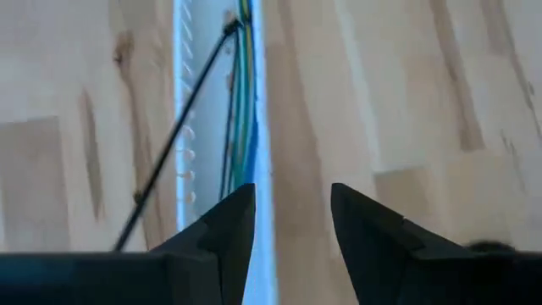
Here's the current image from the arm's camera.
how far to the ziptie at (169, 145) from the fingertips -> Something like 12.4 centimetres.
